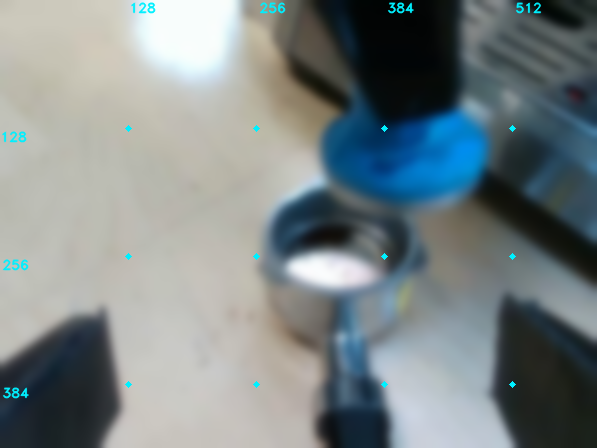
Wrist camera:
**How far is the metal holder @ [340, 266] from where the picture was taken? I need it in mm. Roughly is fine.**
243

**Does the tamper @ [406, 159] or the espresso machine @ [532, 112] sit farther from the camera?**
espresso machine

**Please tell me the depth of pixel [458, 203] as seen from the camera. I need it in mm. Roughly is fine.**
283

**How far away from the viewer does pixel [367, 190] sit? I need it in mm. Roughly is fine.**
165

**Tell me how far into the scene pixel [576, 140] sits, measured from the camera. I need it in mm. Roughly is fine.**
235

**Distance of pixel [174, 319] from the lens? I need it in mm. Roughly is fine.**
230

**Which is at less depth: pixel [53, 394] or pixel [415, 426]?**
pixel [53, 394]

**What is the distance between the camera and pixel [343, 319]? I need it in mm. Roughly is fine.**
203

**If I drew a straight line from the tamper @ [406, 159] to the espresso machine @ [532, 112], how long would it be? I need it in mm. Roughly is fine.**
111

